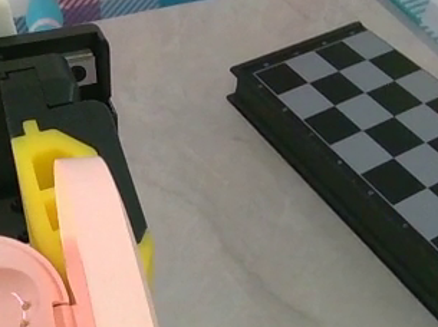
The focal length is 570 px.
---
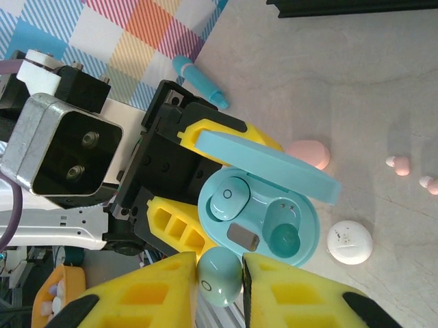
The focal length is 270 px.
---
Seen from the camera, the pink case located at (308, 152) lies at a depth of 14.3 inches.
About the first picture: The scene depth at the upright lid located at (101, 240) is 3.2 inches.
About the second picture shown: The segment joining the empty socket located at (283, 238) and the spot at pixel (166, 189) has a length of 3.7 inches.
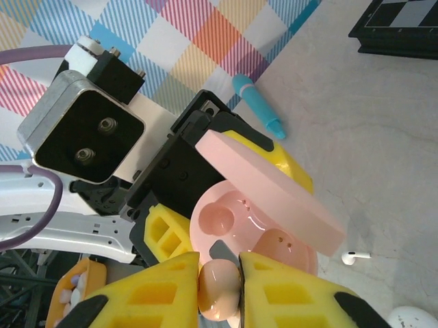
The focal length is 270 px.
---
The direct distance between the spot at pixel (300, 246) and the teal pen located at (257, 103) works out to 19.0 inches.
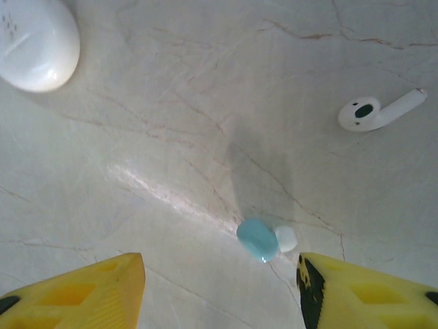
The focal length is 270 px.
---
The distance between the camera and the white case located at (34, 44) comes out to 4.9 inches.
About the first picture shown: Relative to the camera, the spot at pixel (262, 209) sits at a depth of 21.1 inches.
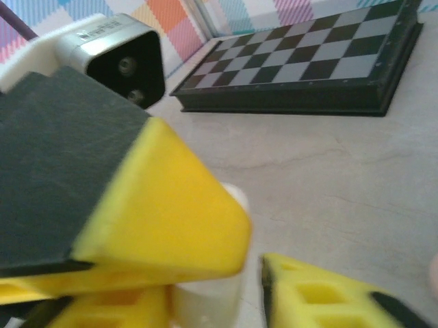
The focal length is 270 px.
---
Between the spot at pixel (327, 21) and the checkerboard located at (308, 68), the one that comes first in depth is the checkerboard located at (308, 68).
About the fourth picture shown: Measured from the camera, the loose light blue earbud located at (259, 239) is 4.9 inches away.
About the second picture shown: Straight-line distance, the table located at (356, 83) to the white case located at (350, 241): 8.4 inches.
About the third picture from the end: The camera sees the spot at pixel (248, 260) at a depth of 3.2 inches.
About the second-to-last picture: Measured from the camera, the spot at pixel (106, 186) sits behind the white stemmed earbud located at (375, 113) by 1.9 inches.
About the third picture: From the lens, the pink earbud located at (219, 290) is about 3.1 inches away.
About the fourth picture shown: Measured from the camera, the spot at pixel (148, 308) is 6.3 inches away.
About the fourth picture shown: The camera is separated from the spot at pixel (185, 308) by 6.0 inches.
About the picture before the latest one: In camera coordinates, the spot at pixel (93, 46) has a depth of 5.5 inches.
